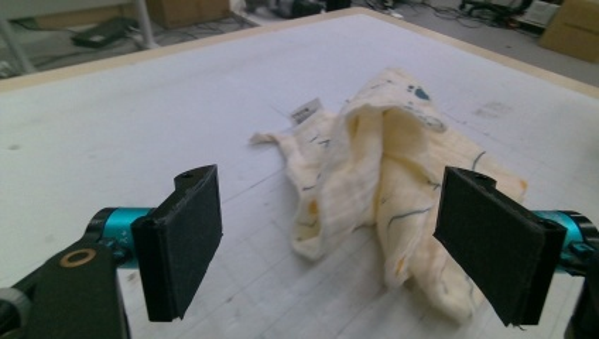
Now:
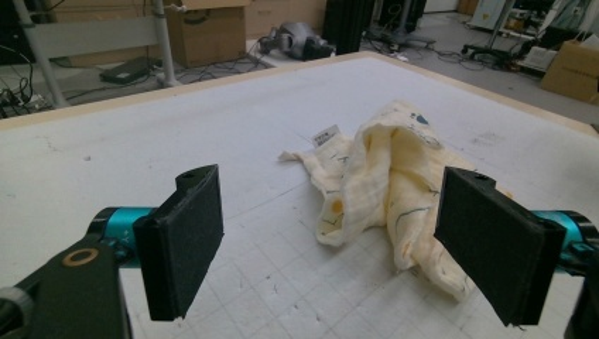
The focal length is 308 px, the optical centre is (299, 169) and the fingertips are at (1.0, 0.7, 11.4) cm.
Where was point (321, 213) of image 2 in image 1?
[296, 215]
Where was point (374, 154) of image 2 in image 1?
[361, 141]
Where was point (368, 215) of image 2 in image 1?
[352, 223]
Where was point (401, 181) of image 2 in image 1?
[395, 171]
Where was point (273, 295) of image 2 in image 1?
[234, 325]
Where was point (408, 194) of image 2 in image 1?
[404, 189]
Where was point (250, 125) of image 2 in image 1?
[220, 97]
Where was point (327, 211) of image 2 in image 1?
[303, 212]
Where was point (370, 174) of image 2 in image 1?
[356, 170]
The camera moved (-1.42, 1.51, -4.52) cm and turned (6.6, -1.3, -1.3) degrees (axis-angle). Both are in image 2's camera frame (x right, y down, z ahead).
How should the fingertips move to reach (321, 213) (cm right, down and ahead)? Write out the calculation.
Match in image 1: (296, 215)
Lens distortion: small
Without the rotation = (296, 215) rotated by (-6.6, 1.3, 1.3) degrees = (302, 252)
Parallax in y = 252 - 213 = 39 px
Pixels from centre = 252 - 169 = 83 px
Depth = (focal length · move down - pixels from centre · move ahead) / parallax = (308 · 1.51 - 83 · (-4.52)) / 39 = (465.08 - (-375.16)) / 39 = 840.24 / 39 = 21.5 cm
Right of the camera = (x - centre x) · depth / focal length = (321 - 299) · 21.5 / 308 = 1.5 cm
Down from the camera = (y - centre y) · depth / focal length = (213 - 169) · 21.5 / 308 = 3.1 cm
From the fingertips = (right, down, depth) - fingertips = (1.5, 3.1, 21.5) - (1.0, 0.7, 11.4) = (0.5, 2.4, 10.1) cm
Would closing now pinch that exact spot? no
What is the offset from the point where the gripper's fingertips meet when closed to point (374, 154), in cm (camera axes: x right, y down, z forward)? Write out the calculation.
Match in image 1: (361, 141)
Lens distortion: small
Without the rotation = (361, 141) rotated by (-6.6, 1.3, 1.3) degrees = (368, 178)
Parallax in y = 178 - 154 = 24 px
Pixels from centre = 178 - 169 = 9 px
Depth = (focal length · move down - pixels from centre · move ahead) / parallax = (308 · 1.51 - 9 · (-4.52)) / 24 = (465.08 - (-40.68)) / 24 = 505.76 / 24 = 21.1 cm
Right of the camera = (x - centre x) · depth / focal length = (374 - 299) · 21.1 / 308 = 5.1 cm
Down from the camera = (y - centre y) · depth / focal length = (154 - 169) · 21.1 / 308 = -1.0 cm
From the fingertips = (right, down, depth) - fingertips = (5.1, -1.0, 21.1) - (1.0, 0.7, 11.4) = (4.1, -1.7, 9.7) cm
Would closing now pinch that exact spot? no
